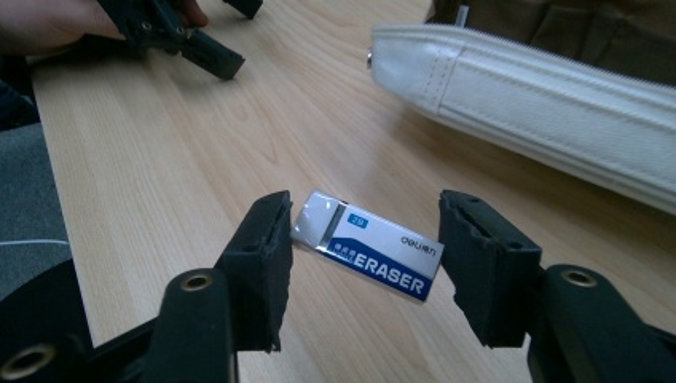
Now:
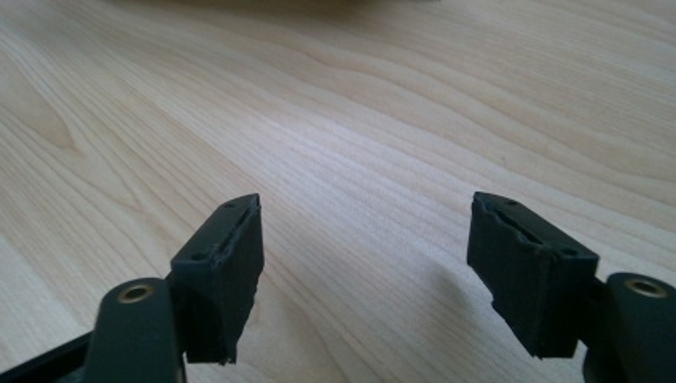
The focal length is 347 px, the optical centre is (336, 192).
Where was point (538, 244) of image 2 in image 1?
on the gripper
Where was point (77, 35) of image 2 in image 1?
[397, 199]
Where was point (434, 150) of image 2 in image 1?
out of view
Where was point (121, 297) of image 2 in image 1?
on the gripper
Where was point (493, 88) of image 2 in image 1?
out of view
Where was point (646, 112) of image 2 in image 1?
out of view
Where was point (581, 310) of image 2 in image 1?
on the gripper
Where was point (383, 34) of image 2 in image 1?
out of view
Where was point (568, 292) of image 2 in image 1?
on the gripper
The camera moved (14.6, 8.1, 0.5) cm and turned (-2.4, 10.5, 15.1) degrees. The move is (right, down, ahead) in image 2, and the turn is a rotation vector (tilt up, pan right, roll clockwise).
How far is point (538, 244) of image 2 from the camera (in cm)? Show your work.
Match in image 1: it moves with the camera, so can't triangulate
Depth: about 6.9 cm
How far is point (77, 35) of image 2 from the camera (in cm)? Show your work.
Match in image 1: (397, 199)
Lens distortion: small
Without the rotation = (397, 199) rotated by (2.4, -10.5, -15.1) degrees = (331, 177)
Shift in x = 331 - 77 = 254 px
Pixels from centre = 331 - 336 = -5 px
Depth = (focal length * move right - pixels from centre * move ahead) / shift = (347 * 14.6 - (-5) * 0.5) / 254 = (5066.2 - (-2.5)) / 254 = 5068.7 / 254 = 20.0 cm
